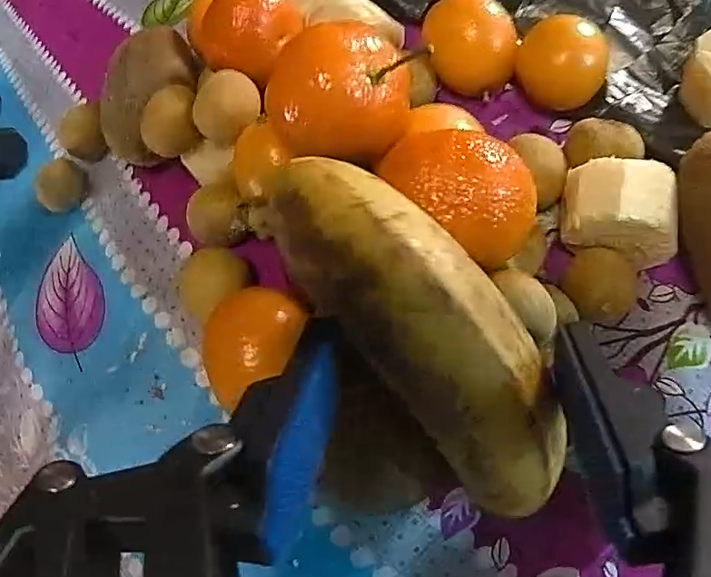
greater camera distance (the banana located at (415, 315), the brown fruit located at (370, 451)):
The brown fruit.
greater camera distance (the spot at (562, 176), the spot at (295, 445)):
The spot at (562, 176).
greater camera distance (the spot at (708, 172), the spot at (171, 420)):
The spot at (171, 420).
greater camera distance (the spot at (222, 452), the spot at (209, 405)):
The spot at (209, 405).
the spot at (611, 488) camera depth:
7 centimeters.
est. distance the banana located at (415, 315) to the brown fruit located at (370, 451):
4 centimeters.
